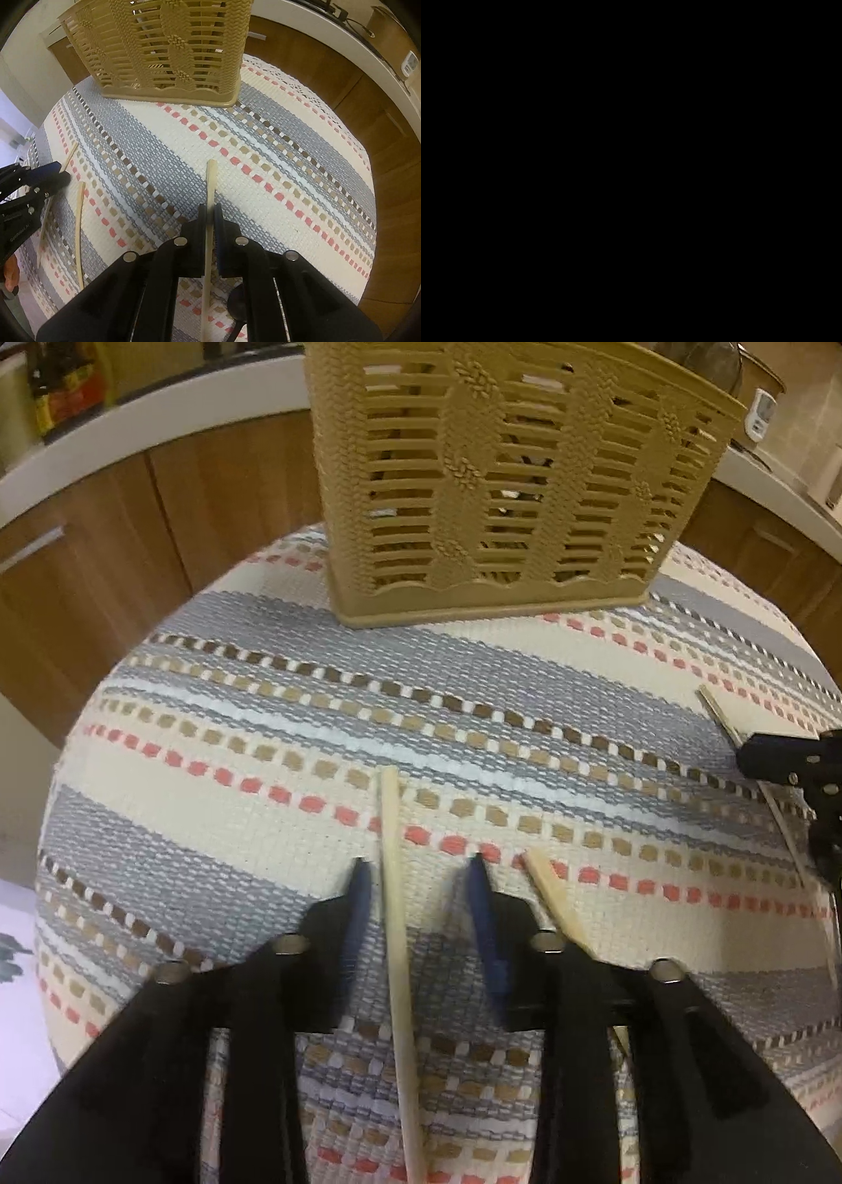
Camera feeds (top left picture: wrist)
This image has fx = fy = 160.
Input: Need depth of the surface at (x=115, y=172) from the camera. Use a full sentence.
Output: The surface at (x=115, y=172) is at a depth of 0.139 m.
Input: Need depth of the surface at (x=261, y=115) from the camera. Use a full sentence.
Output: The surface at (x=261, y=115) is at a depth of 0.161 m.
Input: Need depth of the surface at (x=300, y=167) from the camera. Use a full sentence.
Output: The surface at (x=300, y=167) is at a depth of 0.142 m.
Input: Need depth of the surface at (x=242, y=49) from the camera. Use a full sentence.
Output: The surface at (x=242, y=49) is at a depth of 0.100 m.
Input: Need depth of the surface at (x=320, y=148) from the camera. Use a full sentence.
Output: The surface at (x=320, y=148) is at a depth of 0.149 m.
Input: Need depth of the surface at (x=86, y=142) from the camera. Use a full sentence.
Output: The surface at (x=86, y=142) is at a depth of 0.150 m.
